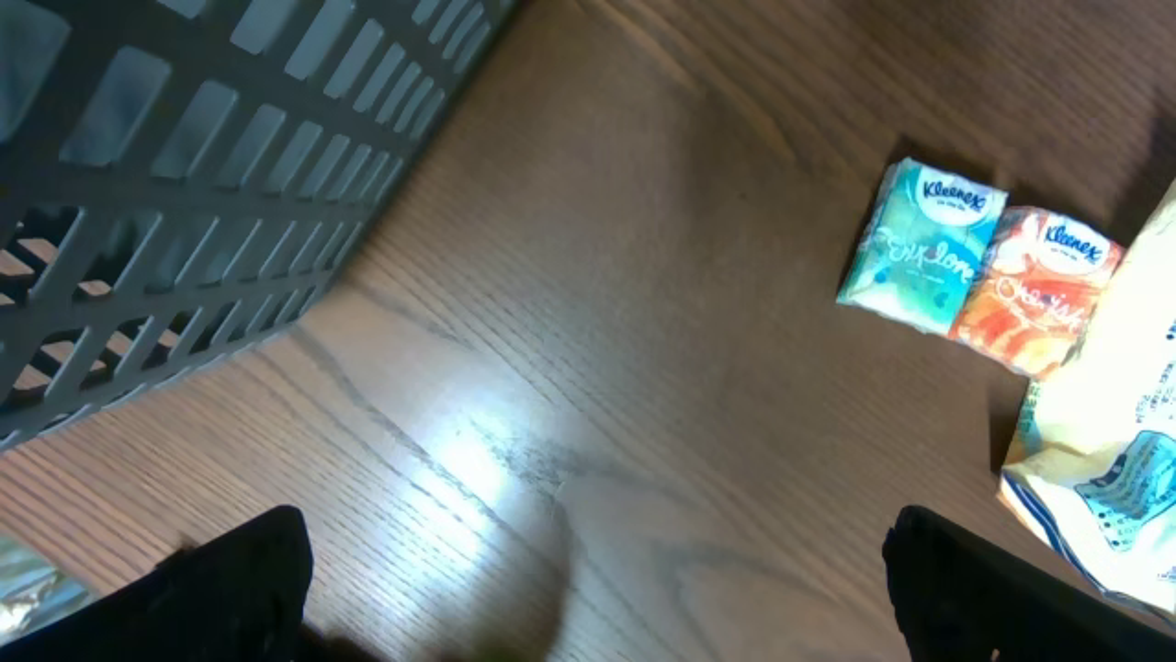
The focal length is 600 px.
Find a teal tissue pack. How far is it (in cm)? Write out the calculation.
Position in the image: (938, 210)
Endpoints: (895, 319), (950, 173)
Size in the image = sqrt((950 - 895)^2 + (319 - 173)^2) = 156 px
Physical size: about 7.3 cm
Distance from the camera = focal length * physical size / size in the image = 600 * 7.3 / 156 = 28.1 cm
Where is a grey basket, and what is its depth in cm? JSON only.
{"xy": [217, 122], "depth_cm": 15.2}
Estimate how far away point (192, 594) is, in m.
0.069
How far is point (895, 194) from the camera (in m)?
0.286
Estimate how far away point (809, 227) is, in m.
0.315
